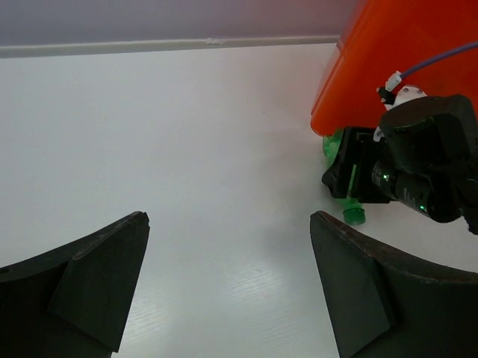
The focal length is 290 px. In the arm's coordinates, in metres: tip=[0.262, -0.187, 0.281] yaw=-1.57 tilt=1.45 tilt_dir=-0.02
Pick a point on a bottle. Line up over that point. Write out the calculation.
Bottle: at (351, 210)
Going straight down, the gripper lands at: (197, 305)
Gap right in the picture ≈ 0.219 m
Gap up in the picture ≈ 0.134 m
Picture right, in the arm's axes = (cos(yaw), sin(yaw)) = (cos(-1.57), sin(-1.57)) = (0.001, -1.000)
Picture up, in the arm's axes = (-sin(yaw), cos(yaw)) = (1.000, 0.001)
Move = gap right * picture right + gap up * picture up = 0.219 * (0.001, -1.000) + 0.134 * (1.000, 0.001) = (0.134, -0.219) m
New position = tip + move = (0.262, -0.187) + (0.134, -0.219) = (0.396, -0.406) m
Distance to move = sqrt(0.134^2 + (-0.219)^2) = 0.257 m
Lined up to begin with (within 0.02 m)? 0.257 >= 0.02, so no
